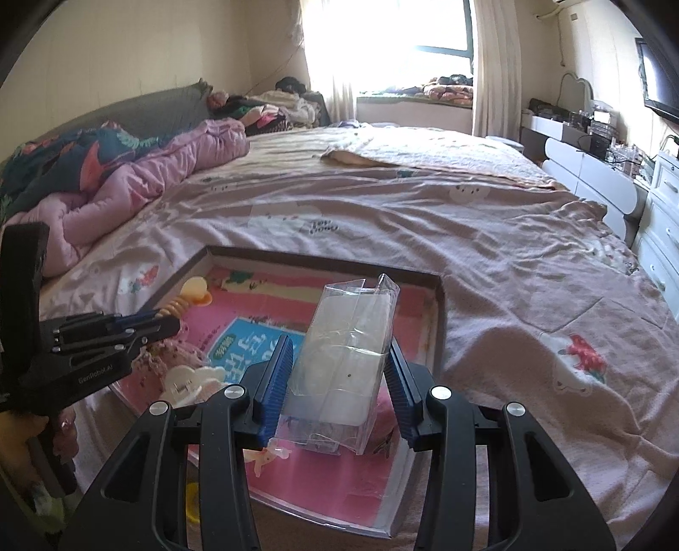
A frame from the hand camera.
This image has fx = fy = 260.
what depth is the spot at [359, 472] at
The spot at [359, 472] appears at a camera distance of 0.142 metres.

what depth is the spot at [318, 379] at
The spot at [318, 379] appears at a camera distance of 0.106 metres.

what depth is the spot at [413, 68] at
The spot at [413, 68] appears at a camera distance of 2.095 metres.

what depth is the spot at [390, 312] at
The spot at [390, 312] appears at a camera distance of 0.121 metres.

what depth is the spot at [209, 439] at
The spot at [209, 439] appears at a camera distance of 0.054 metres.

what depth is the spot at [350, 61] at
The spot at [350, 61] appears at a camera distance of 1.928 metres.

